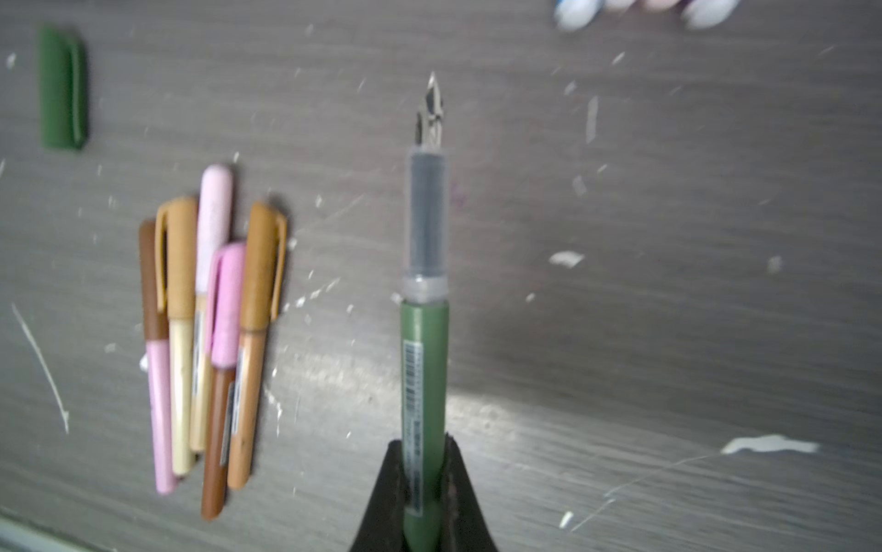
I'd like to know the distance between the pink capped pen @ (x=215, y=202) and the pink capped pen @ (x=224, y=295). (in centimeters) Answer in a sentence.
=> Measured point to point, the pink capped pen @ (x=215, y=202) and the pink capped pen @ (x=224, y=295) are 4.3 centimetres apart.
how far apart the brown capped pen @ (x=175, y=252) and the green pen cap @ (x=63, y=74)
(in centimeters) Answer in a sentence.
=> The distance from the brown capped pen @ (x=175, y=252) to the green pen cap @ (x=63, y=74) is 11.0 centimetres.
